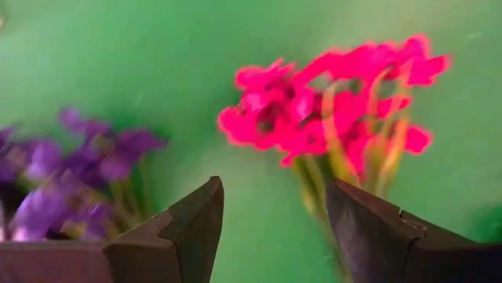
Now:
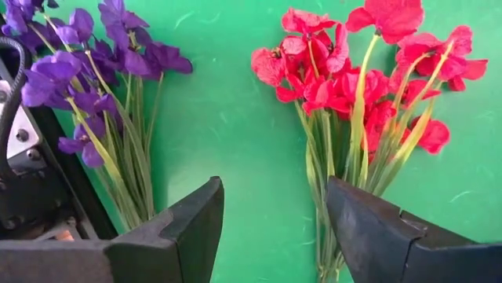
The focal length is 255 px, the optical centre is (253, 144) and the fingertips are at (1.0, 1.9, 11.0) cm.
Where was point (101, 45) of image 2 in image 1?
[76, 156]
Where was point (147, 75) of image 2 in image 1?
[125, 172]
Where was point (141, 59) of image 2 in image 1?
[115, 160]
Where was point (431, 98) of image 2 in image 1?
[403, 109]
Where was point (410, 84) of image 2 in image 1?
[378, 101]
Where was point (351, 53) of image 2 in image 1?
[315, 85]
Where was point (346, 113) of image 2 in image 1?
[325, 153]
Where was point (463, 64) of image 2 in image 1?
[425, 66]
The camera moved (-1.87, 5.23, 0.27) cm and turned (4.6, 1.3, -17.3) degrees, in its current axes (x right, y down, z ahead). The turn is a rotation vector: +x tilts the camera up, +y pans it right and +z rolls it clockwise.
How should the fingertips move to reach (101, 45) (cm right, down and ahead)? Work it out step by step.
Match in image 1: (76, 156)
Lens distortion: small
Without the rotation = (76, 156) rotated by (-4.6, -1.3, 17.3) degrees = (69, 122)
Parallax in y = 122 - 45 = 77 px
Pixels from centre = 122 - 144 = -22 px
Depth = (focal length · move down - pixels from centre · move ahead) / parallax = (255 · 5.23 - (-22) · 0.27) / 77 = (1333.65 - (-5.94)) / 77 = 1339.59 / 77 = 17.4 cm
Right of the camera = (x - centre x) · depth / focal length = (101 - 253) · 17.4 / 255 = -10.4 cm
Down from the camera = (y - centre y) · depth / focal length = (45 - 144) · 17.4 / 255 = -6.8 cm
Offset = (right, down, depth) - fingertips = (-10.4, -6.8, 17.4) - (1.0, 1.9, 11.0) = (-11.4, -8.7, 6.4) cm
Between the fingers? no
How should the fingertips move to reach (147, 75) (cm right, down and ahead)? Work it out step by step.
Match in image 1: (125, 172)
Lens distortion: small
Without the rotation = (125, 172) rotated by (-4.6, -1.3, 17.3) degrees = (111, 152)
Parallax in y = 152 - 75 = 77 px
Pixels from centre = 152 - 144 = 8 px
Depth = (focal length · move down - pixels from centre · move ahead) / parallax = (255 · 5.23 - 8 · 0.27) / 77 = (1333.65 - 2.16) / 77 = 1331.49 / 77 = 17.3 cm
Right of the camera = (x - centre x) · depth / focal length = (147 - 253) · 17.3 / 255 = -7.2 cm
Down from the camera = (y - centre y) · depth / focal length = (75 - 144) · 17.3 / 255 = -4.7 cm
Offset = (right, down, depth) - fingertips = (-7.2, -4.7, 17.3) - (1.0, 1.9, 11.0) = (-8.2, -6.6, 6.3) cm
Between the fingers? no
